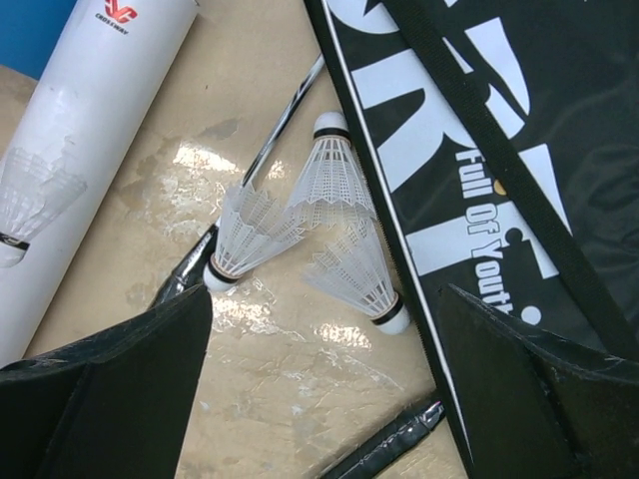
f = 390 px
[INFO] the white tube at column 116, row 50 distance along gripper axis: 17.7 cm
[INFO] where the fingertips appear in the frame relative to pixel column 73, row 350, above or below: above
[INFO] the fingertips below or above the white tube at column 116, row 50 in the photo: below
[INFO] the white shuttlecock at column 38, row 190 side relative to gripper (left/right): left
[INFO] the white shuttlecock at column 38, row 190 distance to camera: 26.3 cm
